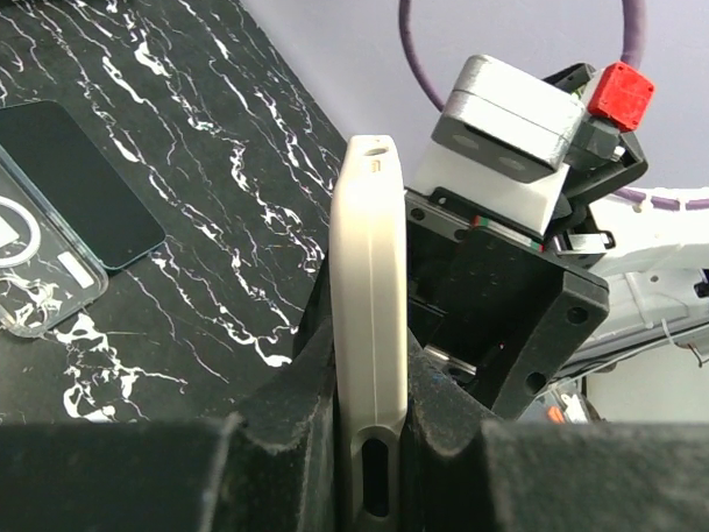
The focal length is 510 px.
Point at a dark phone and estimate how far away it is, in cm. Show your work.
Position in the image: (34, 128)
Edge pixels: (14, 106), (142, 254)
Size in pixels = √((142 - 14)² + (254 - 106)²) = 196 px
True size ≈ 14.6 cm
Distance = focal length × true size / size in pixels = 510 × 14.6 / 196 = 38.0 cm
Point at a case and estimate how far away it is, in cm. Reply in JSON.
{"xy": [2, 241], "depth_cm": 34.1}
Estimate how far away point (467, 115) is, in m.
0.164
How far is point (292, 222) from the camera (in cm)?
58.9
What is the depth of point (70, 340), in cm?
35.1
